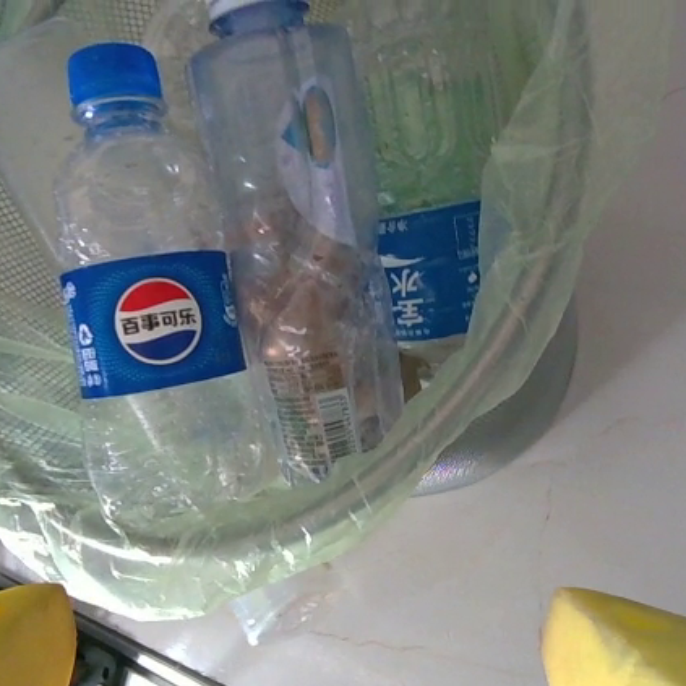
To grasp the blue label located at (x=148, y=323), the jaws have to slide left.
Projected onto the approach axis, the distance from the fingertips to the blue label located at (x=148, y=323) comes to 4.5 in.
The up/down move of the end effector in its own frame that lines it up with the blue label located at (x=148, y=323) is 0.1 in up.
